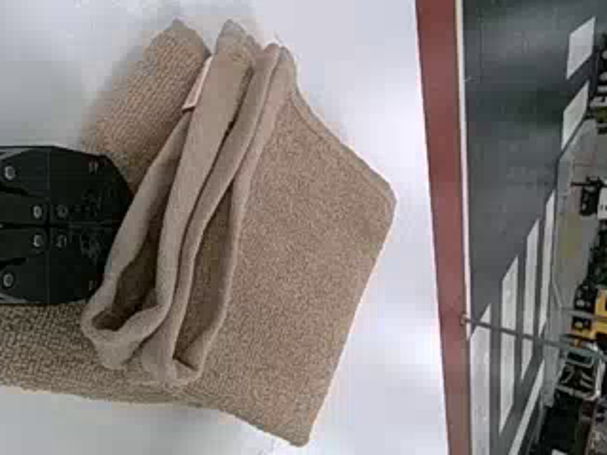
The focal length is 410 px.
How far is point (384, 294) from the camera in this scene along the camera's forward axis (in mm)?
414

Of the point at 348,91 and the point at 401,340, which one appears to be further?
the point at 401,340

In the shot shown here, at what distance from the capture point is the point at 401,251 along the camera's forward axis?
43.0cm

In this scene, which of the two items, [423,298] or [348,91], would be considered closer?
[348,91]

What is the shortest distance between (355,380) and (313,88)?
0.880ft

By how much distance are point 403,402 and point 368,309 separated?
0.167 meters

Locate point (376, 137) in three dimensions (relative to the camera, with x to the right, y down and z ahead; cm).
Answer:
(6.3, -7.9, 36.5)

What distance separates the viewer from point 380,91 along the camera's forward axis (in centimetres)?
36.0

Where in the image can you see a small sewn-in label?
[198, 86]

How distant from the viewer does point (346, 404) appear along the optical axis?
387 mm

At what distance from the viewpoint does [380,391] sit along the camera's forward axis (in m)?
0.439

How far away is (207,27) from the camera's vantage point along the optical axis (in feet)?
0.730

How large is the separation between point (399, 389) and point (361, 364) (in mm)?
105

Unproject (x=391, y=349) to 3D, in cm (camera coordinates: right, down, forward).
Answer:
(9.3, 13.1, 44.7)

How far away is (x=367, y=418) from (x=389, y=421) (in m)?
0.060

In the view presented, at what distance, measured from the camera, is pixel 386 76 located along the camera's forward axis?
36.3cm

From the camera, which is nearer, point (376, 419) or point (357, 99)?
point (357, 99)

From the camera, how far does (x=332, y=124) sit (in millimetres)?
317
